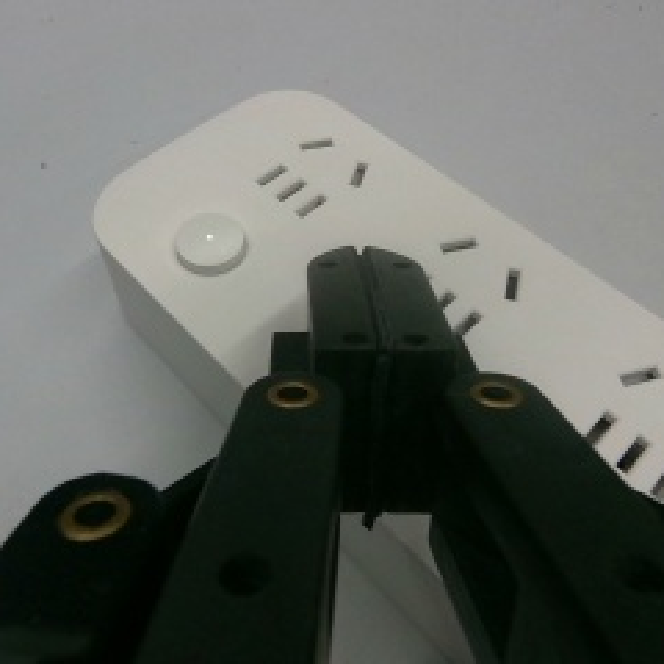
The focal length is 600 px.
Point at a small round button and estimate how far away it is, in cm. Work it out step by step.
Position in the image: (208, 239)
Edge pixels: (175, 244), (244, 244)
Size in pixels = 244 - 175 = 69 px
Actual size ~ 1.4 cm
Depth = focal length * actual size / size in pixels = 600 * 1.4 / 69 = 12.2 cm
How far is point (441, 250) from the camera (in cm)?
12.7
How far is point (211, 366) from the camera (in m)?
0.12
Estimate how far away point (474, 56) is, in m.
0.21
